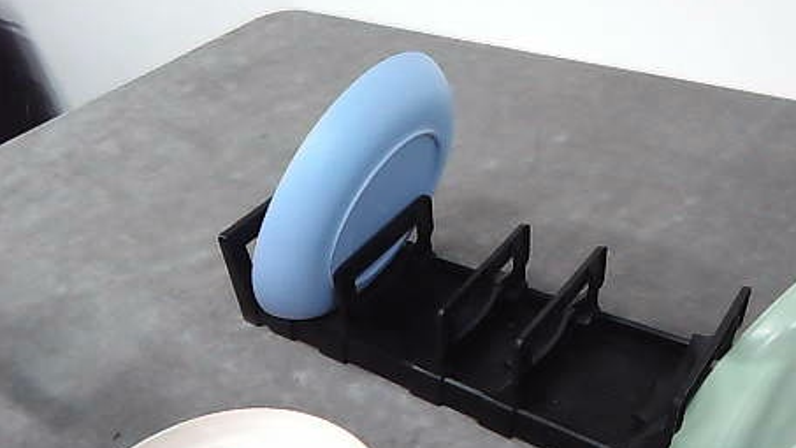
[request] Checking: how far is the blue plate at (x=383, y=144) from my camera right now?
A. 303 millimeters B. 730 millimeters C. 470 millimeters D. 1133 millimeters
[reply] C
